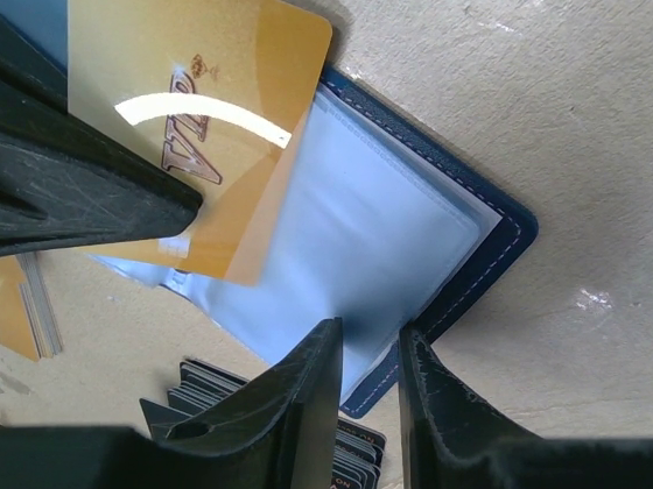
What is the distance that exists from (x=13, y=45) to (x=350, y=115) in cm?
8.3

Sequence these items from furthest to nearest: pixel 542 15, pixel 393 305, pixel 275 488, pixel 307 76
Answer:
1. pixel 393 305
2. pixel 307 76
3. pixel 542 15
4. pixel 275 488

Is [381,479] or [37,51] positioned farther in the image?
[381,479]

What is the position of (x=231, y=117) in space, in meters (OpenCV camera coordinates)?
(-0.023, -0.031, 0.128)

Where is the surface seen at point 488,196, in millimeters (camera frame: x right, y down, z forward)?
(38, -11, 114)

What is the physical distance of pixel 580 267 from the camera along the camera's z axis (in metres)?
0.114

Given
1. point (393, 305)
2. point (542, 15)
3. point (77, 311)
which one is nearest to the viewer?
point (542, 15)

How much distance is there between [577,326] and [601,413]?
31 mm

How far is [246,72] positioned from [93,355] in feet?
0.570

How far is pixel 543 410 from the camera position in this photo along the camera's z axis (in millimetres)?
140

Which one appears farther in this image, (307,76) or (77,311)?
(77,311)

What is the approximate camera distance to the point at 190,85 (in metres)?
0.126

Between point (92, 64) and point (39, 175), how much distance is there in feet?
0.097

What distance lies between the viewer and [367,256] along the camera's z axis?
5.34 inches

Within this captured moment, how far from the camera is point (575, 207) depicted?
0.108 metres

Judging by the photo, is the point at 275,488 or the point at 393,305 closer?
the point at 275,488

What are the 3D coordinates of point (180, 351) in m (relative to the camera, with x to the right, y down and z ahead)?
(-0.057, 0.043, 0.209)

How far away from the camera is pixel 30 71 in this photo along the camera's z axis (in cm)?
12.9

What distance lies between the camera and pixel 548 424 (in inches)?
5.60

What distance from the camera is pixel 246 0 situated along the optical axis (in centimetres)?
11.4

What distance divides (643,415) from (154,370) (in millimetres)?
188

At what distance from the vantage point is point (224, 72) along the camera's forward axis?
0.402ft

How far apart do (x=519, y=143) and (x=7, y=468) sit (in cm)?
10.4
